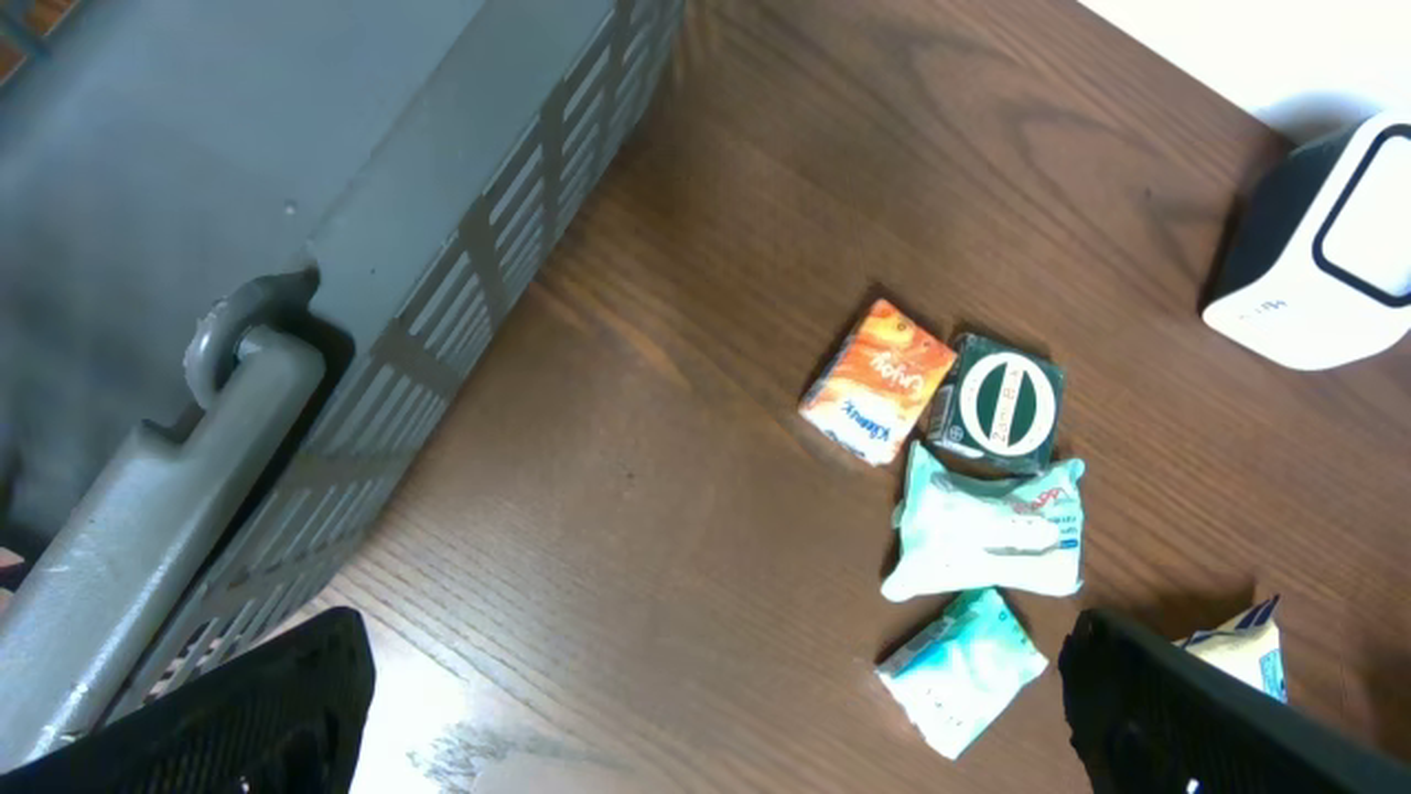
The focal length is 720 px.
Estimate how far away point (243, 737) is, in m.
0.07
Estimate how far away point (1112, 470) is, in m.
0.42
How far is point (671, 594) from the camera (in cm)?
36.9
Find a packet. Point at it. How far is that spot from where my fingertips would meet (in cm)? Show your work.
Where the fingertips would meet: at (704, 651), depth ≈ 9.5 cm
Packet: at (966, 662), depth ≈ 35.7 cm
Ahead = object depth − fingertip depth = 35.7 − 9.5 = 26.2 cm
Right of the fingertips ≈ 12.9 cm
Down from the fingertips ≈ 9.9 cm
Total distance = √(ahead² + right² + down²) = √(26.2² + 12.9² + 9.9²) = 30.8 cm
